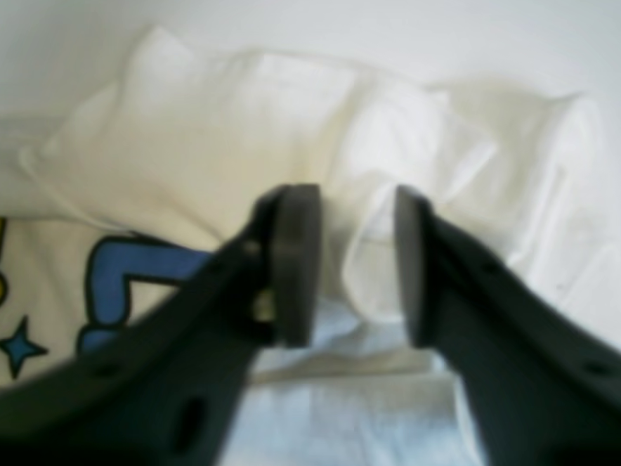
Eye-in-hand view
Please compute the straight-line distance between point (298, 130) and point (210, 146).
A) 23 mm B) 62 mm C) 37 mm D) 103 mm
C
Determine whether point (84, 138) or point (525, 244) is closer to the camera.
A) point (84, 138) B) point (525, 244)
B
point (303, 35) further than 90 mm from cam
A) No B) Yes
B
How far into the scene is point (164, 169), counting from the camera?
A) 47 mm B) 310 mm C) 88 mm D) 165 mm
D
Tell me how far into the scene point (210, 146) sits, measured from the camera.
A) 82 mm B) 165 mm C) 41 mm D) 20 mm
B
